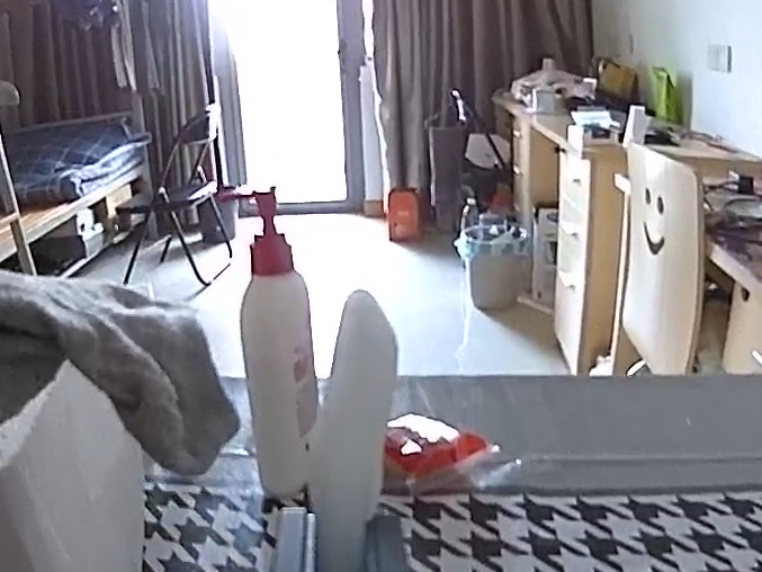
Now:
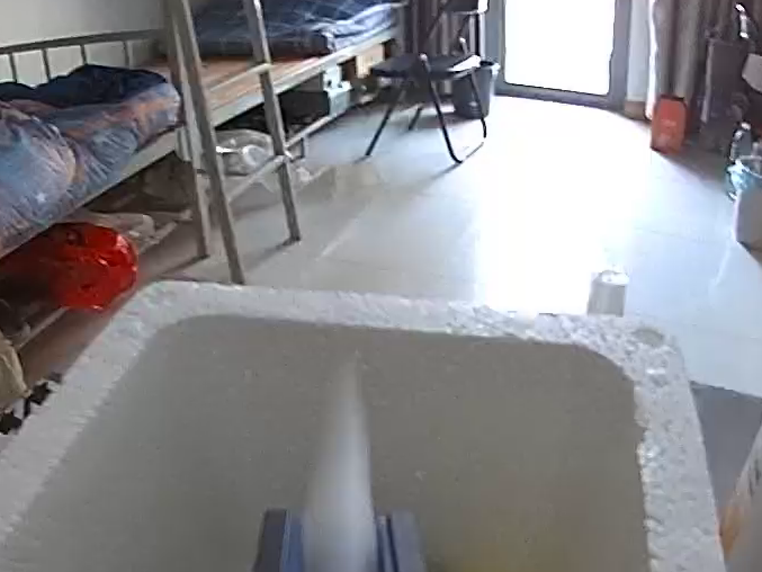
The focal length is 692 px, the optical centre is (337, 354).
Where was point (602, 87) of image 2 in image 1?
[341, 192]
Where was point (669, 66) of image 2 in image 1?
[399, 161]
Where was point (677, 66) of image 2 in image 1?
[407, 160]
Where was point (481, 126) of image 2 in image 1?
[226, 248]
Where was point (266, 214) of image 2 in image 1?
hidden
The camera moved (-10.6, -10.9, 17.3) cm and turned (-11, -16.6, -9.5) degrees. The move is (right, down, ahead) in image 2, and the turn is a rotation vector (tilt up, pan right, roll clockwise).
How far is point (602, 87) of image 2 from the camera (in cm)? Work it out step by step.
In image 1: (341, 192)
Lens distortion: too large to triangulate
Depth by eye ≈ 335.7 cm
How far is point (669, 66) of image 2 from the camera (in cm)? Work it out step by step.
In image 1: (399, 161)
Lens distortion: too large to triangulate
Depth by eye ≈ 296.2 cm
